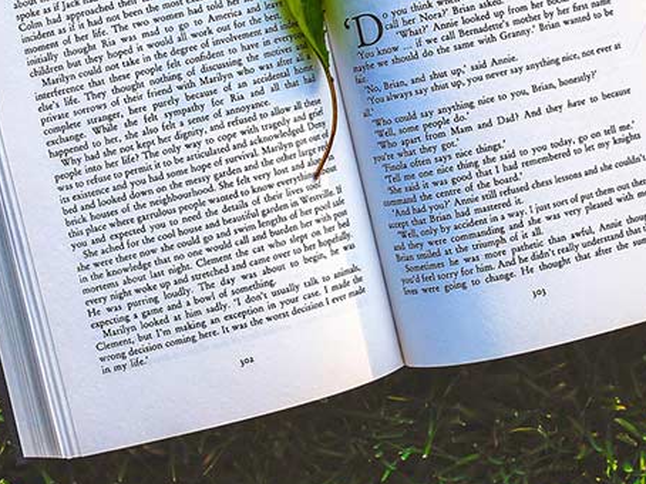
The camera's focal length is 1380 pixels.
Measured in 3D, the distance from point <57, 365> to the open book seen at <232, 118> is 10.5 centimeters.
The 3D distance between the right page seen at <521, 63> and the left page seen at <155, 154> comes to 12.8 centimeters.
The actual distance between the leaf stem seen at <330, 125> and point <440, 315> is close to 7.5 centimeters.
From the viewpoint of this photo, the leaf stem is 46.7 centimeters away.
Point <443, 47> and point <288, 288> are 9.7 centimeters apart.
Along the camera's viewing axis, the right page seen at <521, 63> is 46.6 centimeters out.
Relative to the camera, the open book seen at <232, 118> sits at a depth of 46.8 centimeters.
